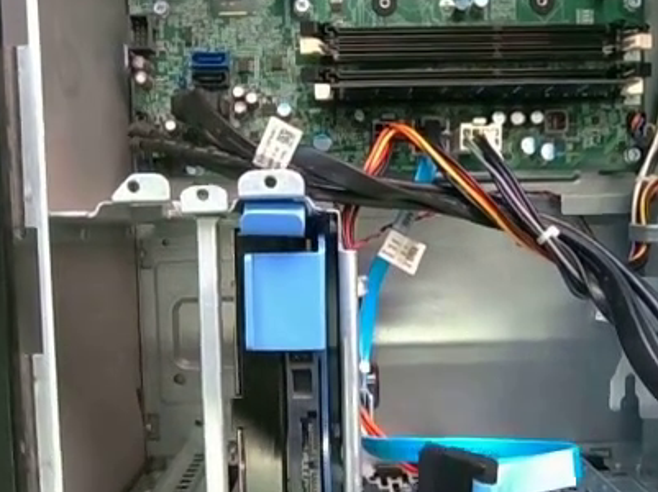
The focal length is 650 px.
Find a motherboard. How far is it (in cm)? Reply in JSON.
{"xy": [458, 5], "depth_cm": 30.4}
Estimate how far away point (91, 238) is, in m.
0.257
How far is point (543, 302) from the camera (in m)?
0.336
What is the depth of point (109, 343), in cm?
27.7
